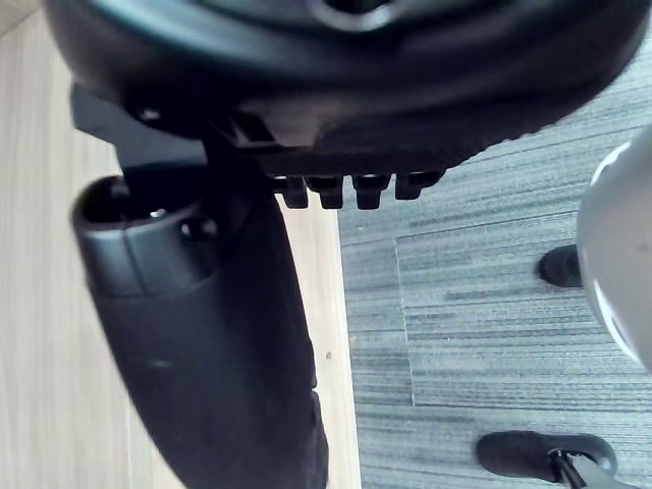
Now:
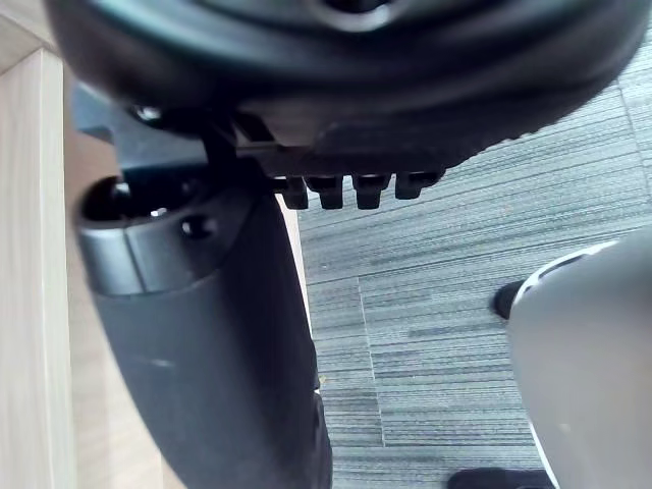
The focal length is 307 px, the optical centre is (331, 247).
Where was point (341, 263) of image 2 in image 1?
[378, 224]
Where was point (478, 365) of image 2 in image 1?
[517, 329]
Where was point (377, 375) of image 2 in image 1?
[410, 336]
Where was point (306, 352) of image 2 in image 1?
on the gripper
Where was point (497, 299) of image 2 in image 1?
[543, 263]
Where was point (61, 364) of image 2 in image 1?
hidden
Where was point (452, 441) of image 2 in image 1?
[485, 404]
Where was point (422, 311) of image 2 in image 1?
[461, 274]
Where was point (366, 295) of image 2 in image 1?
[403, 258]
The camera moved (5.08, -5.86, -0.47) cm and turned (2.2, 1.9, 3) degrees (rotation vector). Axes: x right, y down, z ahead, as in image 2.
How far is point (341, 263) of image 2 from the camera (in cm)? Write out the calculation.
In image 1: (378, 224)
Lens distortion: small
Without the rotation = (378, 224) rotated by (-2.2, -1.9, -3) degrees = (367, 234)
Parallax in y = 234 − 263 = -29 px
Pixels from centre = 234 − 247 = -13 px
Depth = (focal length × move down − pixels from centre × move ahead) ÷ parallax = (307 × (-5.86) − (-13) × (-0.47)) ÷ (-29) = (-1799.02 − 6.11) ÷ (-29) = -1805.13 ÷ (-29) = 62.2 cm
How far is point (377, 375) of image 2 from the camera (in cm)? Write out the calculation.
In image 1: (410, 336)
Lens distortion: small
Without the rotation = (410, 336) rotated by (-2.2, -1.9, -3) degrees = (405, 344)
Parallax in y = 344 − 375 = -31 px
Pixels from centre = 344 − 247 = 97 px
Depth = (focal length × move down − pixels from centre × move ahead) ÷ parallax = (307 × (-5.86) − 97 × (-0.47)) ÷ (-31) = (-1799.02 − (-45.59)) ÷ (-31) = -1753.43 ÷ (-31) = 56.6 cm
